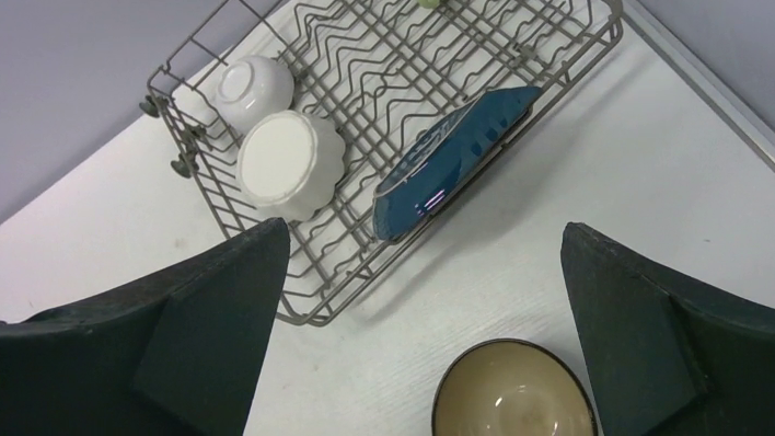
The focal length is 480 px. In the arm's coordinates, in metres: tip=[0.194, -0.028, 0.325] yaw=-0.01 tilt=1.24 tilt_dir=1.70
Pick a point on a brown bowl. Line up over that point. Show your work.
Brown bowl: at (512, 392)
Going straight down, the gripper lands at: (561, 303)
Gap right in the picture ~ -0.046 m
Gap up in the picture ~ -0.074 m
Picture right, in the arm's axes = (cos(yaw), sin(yaw)) = (cos(-0.01), sin(-0.01)) = (1.000, -0.010)
Picture up, in the arm's axes = (-sin(yaw), cos(yaw)) = (0.010, 1.000)
Move = gap right * picture right + gap up * picture up = -0.046 * (1.000, -0.010) + (-0.074) * (0.010, 1.000) = (-0.047, -0.074) m
Goal = tip + move = (0.194, -0.028) + (-0.047, -0.074) = (0.147, -0.102) m
Distance to move = sqrt((-0.047)**2 + (-0.074)**2) = 0.088 m
Lined up to begin with (within 0.02 m)? 0.088 >= 0.02, so no
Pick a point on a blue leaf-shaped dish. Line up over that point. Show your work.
Blue leaf-shaped dish: at (454, 162)
Going straight down, the gripper lands at: (561, 303)
Gap right in the picture ~ -0.064 m
Gap up in the picture ~ 0.108 m
Picture right, in the arm's axes = (cos(yaw), sin(yaw)) = (cos(-0.01), sin(-0.01)) = (1.000, -0.010)
Picture up, in the arm's axes = (-sin(yaw), cos(yaw)) = (0.010, 1.000)
Move = gap right * picture right + gap up * picture up = -0.064 * (1.000, -0.010) + 0.108 * (0.010, 1.000) = (-0.063, 0.109) m
Goal = tip + move = (0.194, -0.028) + (-0.063, 0.109) = (0.131, 0.081) m
Distance to move = sqrt((-0.063)**2 + 0.109**2) = 0.126 m
Lined up to begin with (within 0.02 m)? 0.126 >= 0.02, so no
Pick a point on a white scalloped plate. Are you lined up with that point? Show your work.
White scalloped plate: at (290, 162)
Going straight down, the gripper lands at: (561, 303)
Gap right in the picture ~ -0.279 m
Gap up in the picture ~ 0.158 m
Picture right, in the arm's axes = (cos(yaw), sin(yaw)) = (cos(-0.01), sin(-0.01)) = (1.000, -0.010)
Picture up, in the arm's axes = (-sin(yaw), cos(yaw)) = (0.010, 1.000)
Move = gap right * picture right + gap up * picture up = -0.279 * (1.000, -0.010) + 0.158 * (0.010, 1.000) = (-0.277, 0.161) m
Goal = tip + move = (0.194, -0.028) + (-0.277, 0.161) = (-0.083, 0.133) m
Distance to move = sqrt((-0.277)**2 + 0.161**2) = 0.320 m
Lined up (within 0.02 m)? 0.320 >= 0.02, so no
